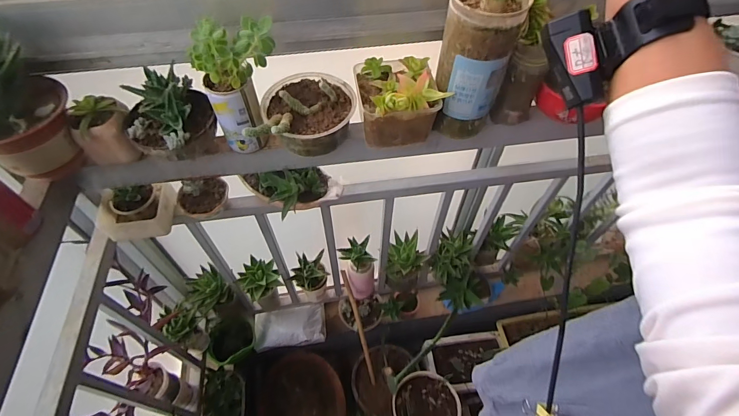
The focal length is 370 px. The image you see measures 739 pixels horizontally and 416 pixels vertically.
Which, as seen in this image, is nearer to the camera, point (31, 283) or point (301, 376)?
point (31, 283)

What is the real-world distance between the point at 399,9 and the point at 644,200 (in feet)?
1.37

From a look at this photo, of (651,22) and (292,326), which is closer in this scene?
(651,22)

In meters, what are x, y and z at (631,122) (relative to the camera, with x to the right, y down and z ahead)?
(0.187, -0.061, 0.265)

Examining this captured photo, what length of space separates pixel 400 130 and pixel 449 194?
27.4cm

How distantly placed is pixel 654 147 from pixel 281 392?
3.585 feet

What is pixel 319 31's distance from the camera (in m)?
0.53

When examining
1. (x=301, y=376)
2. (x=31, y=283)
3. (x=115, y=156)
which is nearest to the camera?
(x=31, y=283)

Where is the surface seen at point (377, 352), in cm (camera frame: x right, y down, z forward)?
(2.6, 49.1, 125.9)

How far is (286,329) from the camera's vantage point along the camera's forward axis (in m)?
1.10

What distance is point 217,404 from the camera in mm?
947

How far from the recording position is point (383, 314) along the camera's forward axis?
1.14 meters

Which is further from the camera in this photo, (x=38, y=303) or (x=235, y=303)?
(x=235, y=303)

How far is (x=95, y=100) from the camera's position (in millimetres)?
509

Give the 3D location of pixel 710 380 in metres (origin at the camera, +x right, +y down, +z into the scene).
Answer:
(0.174, 0.088, 0.190)

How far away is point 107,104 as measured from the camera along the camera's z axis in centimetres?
50.9

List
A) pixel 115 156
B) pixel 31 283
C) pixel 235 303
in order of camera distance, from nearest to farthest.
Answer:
pixel 31 283 < pixel 115 156 < pixel 235 303

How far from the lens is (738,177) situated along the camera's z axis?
22.8 cm

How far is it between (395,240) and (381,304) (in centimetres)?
23.8

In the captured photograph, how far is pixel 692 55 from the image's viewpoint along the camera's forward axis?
246 millimetres

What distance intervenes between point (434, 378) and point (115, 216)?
0.91 metres

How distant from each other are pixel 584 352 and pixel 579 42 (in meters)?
0.29

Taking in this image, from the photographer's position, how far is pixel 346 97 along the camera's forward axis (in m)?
0.58
